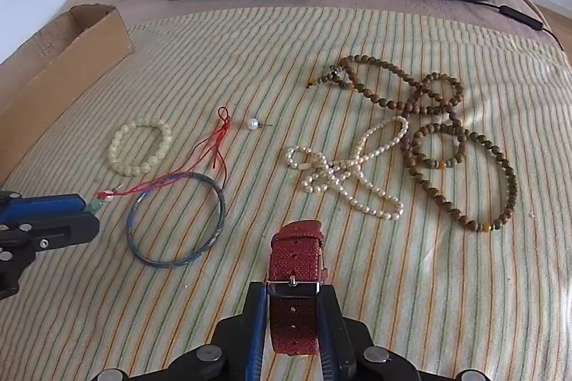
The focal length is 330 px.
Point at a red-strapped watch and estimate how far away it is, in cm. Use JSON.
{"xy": [296, 263], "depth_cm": 12.3}
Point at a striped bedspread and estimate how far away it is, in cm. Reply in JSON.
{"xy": [536, 303], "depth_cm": 14.4}
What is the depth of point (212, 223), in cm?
19.8
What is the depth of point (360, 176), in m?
0.20
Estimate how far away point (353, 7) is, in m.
0.33
